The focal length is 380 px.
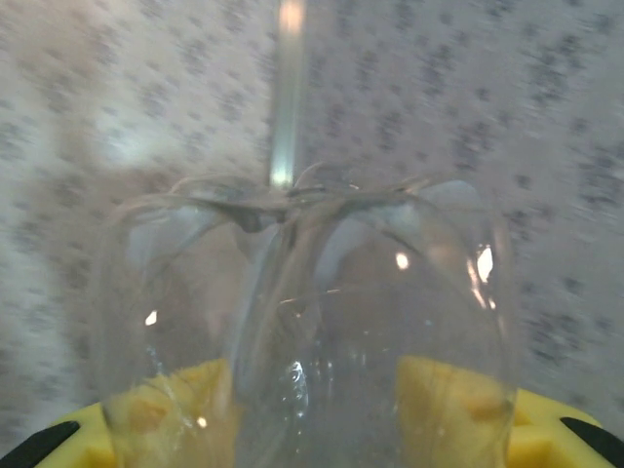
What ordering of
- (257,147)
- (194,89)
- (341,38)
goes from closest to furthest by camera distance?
(341,38) → (194,89) → (257,147)

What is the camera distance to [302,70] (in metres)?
0.56

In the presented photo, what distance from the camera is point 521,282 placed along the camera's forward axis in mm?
314

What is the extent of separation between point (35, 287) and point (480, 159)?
60.8cm

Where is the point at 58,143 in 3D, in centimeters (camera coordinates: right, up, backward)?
(-34.1, 12.1, -50.4)

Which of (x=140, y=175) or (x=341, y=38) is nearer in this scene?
(x=341, y=38)

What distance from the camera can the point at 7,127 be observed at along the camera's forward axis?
0.47 meters

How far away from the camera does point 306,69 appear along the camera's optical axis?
557 millimetres

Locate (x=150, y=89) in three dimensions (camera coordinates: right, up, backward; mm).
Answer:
(-230, 205, -534)

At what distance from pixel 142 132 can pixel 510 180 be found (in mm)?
484

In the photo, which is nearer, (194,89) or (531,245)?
(531,245)

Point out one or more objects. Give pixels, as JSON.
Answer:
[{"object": "held bottle", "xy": [302, 293]}]

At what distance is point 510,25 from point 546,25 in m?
0.03

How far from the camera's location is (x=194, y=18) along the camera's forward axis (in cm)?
53.0

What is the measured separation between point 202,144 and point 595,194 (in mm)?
511

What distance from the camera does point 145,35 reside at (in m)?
0.51

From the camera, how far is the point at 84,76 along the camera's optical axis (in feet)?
1.62

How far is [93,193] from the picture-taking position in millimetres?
544
